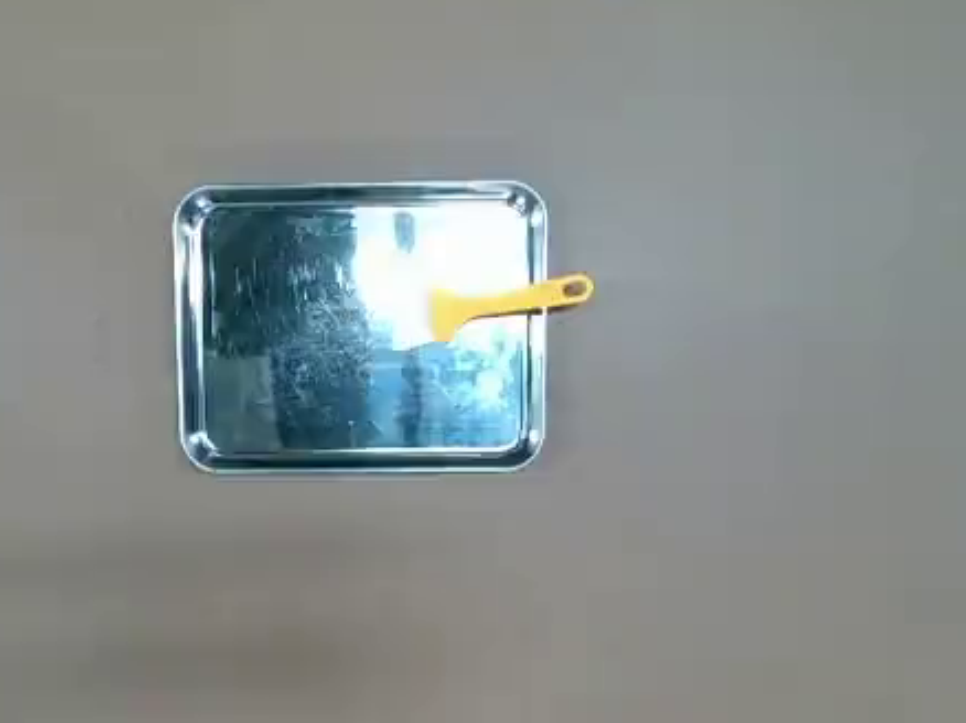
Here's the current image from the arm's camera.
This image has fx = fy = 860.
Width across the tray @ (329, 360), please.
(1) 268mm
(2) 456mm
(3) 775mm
1
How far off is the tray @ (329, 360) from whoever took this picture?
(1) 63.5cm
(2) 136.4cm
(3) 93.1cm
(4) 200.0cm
1
